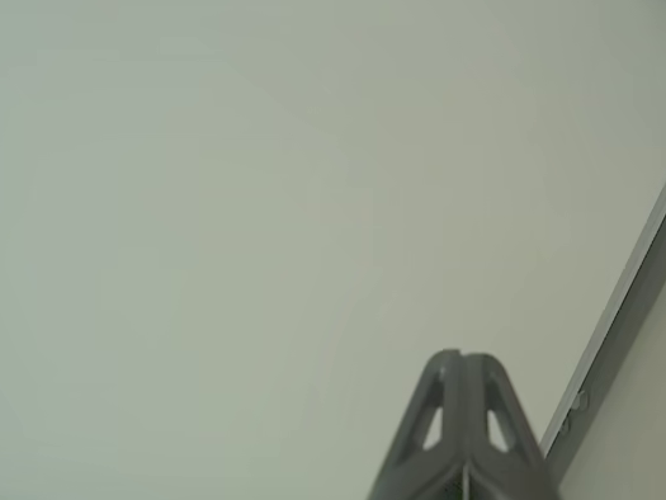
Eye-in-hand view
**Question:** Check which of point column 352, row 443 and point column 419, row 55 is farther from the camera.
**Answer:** Point column 352, row 443

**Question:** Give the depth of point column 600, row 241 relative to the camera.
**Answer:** 29.8 in

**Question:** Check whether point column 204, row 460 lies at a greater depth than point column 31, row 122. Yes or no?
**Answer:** Yes

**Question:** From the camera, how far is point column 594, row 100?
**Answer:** 27.2 in

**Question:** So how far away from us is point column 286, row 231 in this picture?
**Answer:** 30.3 in

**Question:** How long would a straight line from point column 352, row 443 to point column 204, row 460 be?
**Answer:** 8.3 in

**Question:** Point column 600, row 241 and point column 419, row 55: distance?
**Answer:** 12.7 in

